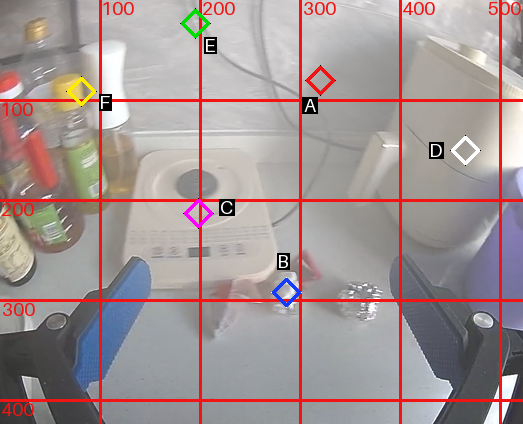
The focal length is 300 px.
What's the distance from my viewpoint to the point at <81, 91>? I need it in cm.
26.9 cm.
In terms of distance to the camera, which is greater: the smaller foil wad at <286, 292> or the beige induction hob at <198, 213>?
The beige induction hob.
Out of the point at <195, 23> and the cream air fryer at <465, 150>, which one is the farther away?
The point at <195, 23>.
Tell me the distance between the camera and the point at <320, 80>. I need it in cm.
41.2 cm.
